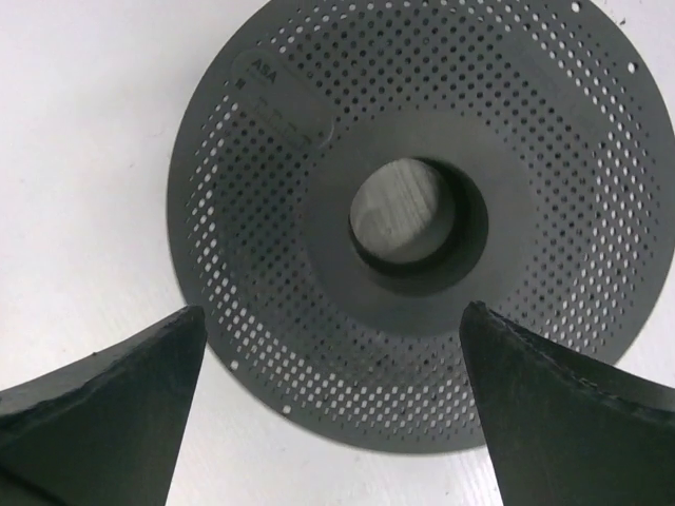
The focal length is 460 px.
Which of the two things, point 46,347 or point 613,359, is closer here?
point 613,359

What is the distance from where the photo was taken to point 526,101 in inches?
6.48

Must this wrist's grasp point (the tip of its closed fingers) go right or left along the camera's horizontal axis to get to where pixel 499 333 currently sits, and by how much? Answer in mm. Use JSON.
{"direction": "right", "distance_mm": 42}

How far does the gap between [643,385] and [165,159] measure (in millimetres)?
233

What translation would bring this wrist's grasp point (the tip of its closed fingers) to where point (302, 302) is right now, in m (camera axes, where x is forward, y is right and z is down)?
(0.034, -0.012, 0.001)

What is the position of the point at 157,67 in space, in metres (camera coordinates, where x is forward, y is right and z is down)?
(0.236, -0.093, -0.096)

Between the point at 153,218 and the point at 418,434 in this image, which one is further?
the point at 153,218

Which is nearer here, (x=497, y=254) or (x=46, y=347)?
(x=497, y=254)

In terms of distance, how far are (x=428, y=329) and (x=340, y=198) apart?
0.208ft

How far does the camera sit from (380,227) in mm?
247

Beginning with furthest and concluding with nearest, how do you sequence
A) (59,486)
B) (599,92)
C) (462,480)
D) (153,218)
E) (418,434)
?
(462,480) → (153,218) → (418,434) → (599,92) → (59,486)

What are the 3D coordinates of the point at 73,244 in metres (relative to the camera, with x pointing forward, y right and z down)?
(0.255, -0.149, -0.005)

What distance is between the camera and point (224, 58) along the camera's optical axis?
0.552 ft

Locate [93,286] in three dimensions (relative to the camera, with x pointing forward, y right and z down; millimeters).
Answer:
(259, -140, 19)

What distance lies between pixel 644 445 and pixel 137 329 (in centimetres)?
25.8

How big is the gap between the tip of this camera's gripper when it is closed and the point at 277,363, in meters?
0.054

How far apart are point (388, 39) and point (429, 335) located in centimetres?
11.3

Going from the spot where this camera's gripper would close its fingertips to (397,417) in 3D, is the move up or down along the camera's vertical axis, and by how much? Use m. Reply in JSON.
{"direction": "down", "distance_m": 0.051}

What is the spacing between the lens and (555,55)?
0.162m

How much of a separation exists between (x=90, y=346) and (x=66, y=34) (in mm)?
172

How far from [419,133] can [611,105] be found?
0.228ft

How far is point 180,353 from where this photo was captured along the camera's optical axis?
0.123 m

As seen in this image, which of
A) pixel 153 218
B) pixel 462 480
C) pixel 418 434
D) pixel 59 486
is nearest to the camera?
pixel 59 486

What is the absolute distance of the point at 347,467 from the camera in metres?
0.274

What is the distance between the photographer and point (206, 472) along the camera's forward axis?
27.9 centimetres

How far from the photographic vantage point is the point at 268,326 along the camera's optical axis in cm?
18.7

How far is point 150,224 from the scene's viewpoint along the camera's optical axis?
25.1 centimetres
